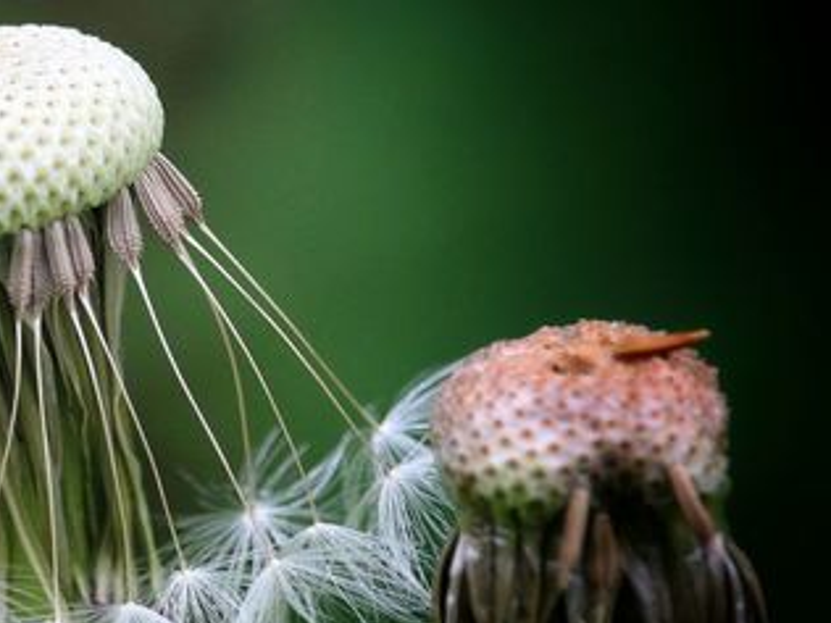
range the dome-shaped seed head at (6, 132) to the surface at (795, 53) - 2.1in.
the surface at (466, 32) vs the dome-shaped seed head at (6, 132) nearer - The dome-shaped seed head at (6, 132).
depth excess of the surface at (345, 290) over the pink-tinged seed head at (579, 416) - 2.2in.
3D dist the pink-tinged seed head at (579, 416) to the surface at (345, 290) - 2.3in.
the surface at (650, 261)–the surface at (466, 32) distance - 0.7in.
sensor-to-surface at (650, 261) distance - 7.4in.
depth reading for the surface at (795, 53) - 7.3in.
